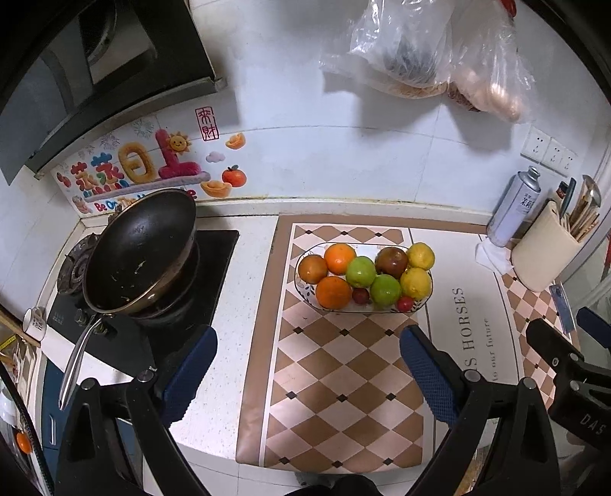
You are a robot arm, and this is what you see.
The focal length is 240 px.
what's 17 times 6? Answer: 102
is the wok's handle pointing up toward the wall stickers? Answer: No, the wok's handle points down toward the front of the counter, away from the stickers.
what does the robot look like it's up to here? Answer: It seems to be set up for handling the fruit on the kitchen counter, with its grippers held open nearby.
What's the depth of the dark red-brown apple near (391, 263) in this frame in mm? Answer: 416 millimeters
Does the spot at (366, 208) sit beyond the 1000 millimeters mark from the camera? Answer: no
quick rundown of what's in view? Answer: A wok on a stove, a range hood, a dish of fruit on a mat, a spray can, a utensil holder, wall outlets, hanging plastic bags and black robot grippers.
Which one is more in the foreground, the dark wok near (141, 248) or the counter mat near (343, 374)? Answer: the counter mat
